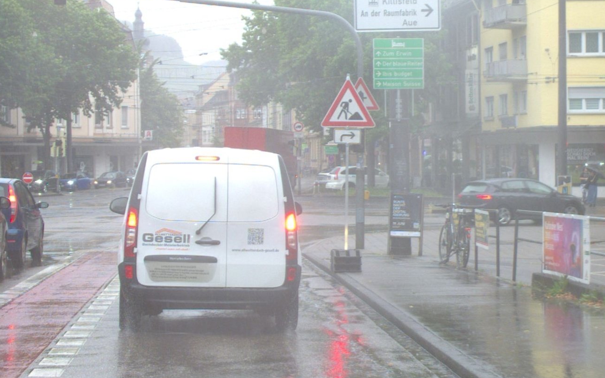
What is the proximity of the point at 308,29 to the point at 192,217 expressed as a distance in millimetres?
17994

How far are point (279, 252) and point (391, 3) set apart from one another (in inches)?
710

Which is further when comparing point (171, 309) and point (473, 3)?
point (473, 3)

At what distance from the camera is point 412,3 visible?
32.3 metres

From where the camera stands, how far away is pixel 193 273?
48.5ft

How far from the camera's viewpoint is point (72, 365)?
509 inches

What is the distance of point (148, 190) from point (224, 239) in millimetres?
838

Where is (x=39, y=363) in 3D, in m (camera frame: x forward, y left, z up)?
(13.06, 2.14, -1.41)

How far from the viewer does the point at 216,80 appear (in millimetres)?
32422

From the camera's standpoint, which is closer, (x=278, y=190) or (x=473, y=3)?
(x=278, y=190)

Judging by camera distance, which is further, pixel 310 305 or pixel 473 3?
pixel 473 3

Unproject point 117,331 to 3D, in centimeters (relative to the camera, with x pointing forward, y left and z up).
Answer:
(1485, 171, -131)

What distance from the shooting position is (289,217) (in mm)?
14916

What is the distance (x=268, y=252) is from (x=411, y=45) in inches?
704

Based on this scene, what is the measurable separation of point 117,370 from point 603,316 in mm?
6006

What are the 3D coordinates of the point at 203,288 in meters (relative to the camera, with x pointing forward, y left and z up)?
(14.79, 0.91, -0.91)

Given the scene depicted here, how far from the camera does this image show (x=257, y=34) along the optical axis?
32.4 metres

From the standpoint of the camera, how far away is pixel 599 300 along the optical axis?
58.7 feet

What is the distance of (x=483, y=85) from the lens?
106 feet

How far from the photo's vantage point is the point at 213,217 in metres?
14.8

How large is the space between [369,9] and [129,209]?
1554 centimetres
